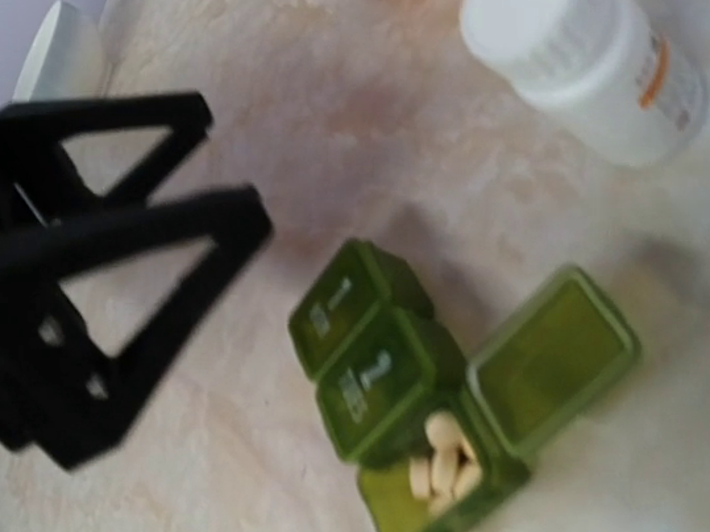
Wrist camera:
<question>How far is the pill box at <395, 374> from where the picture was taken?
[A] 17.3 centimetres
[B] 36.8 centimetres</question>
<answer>[A]</answer>
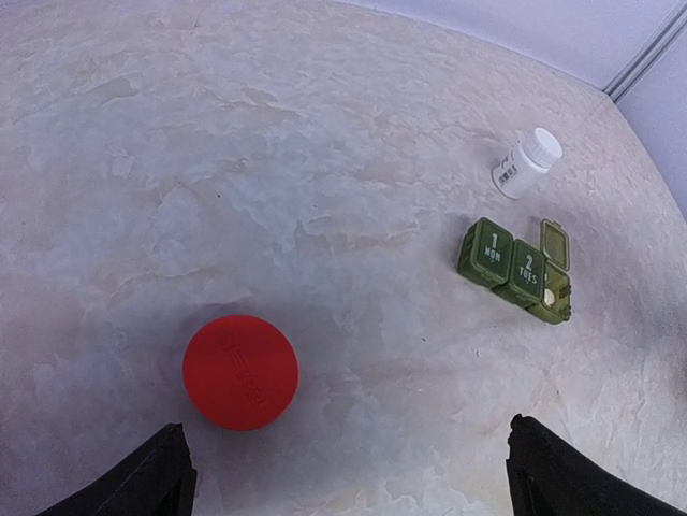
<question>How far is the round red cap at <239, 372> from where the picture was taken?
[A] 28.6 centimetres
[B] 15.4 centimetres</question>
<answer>[B]</answer>
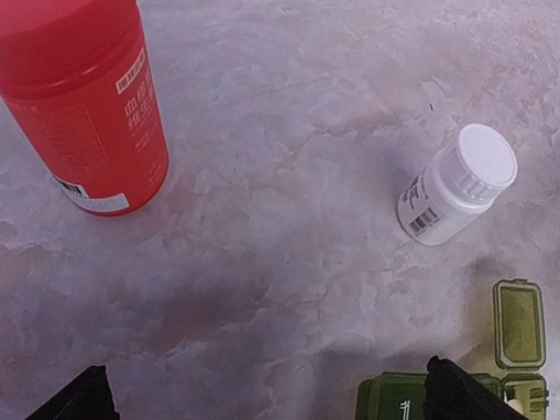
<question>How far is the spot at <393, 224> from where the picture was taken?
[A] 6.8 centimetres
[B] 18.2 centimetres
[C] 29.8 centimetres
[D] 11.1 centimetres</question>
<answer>[B]</answer>
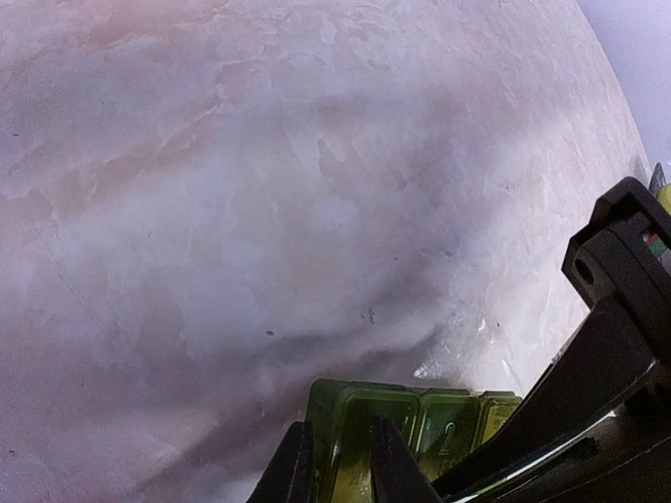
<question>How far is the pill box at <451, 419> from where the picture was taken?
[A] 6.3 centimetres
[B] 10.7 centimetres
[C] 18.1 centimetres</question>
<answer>[B]</answer>
